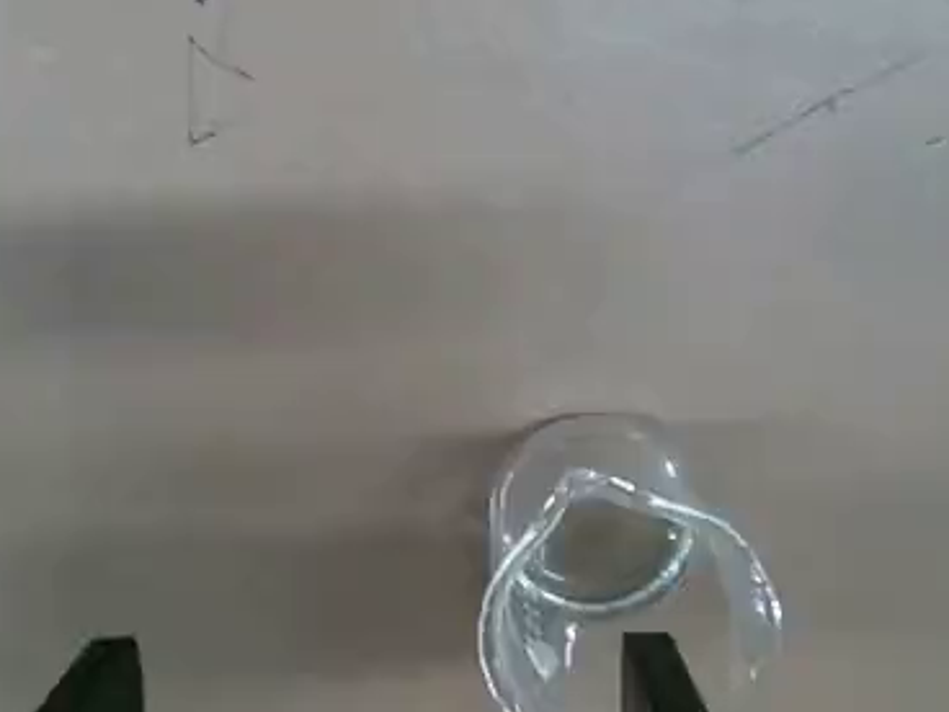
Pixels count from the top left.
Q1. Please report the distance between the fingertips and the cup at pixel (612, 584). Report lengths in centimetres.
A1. 8.6 centimetres.

